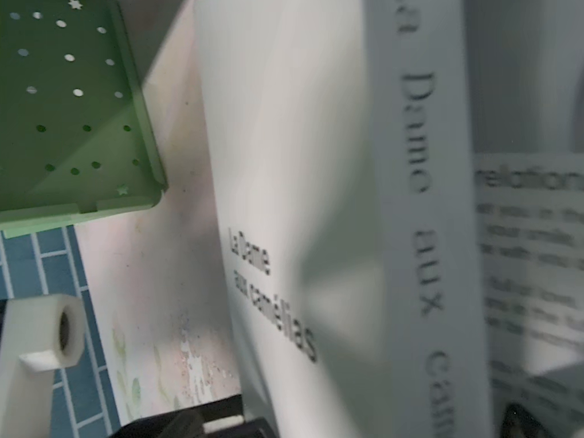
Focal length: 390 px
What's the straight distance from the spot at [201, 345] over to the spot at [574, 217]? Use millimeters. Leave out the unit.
315
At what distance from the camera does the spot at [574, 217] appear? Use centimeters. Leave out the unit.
7.1
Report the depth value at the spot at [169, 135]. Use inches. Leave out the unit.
13.0
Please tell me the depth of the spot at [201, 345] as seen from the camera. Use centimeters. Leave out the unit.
34.1
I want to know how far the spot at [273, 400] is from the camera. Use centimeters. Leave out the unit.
14.5
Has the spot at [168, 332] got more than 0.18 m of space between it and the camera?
yes
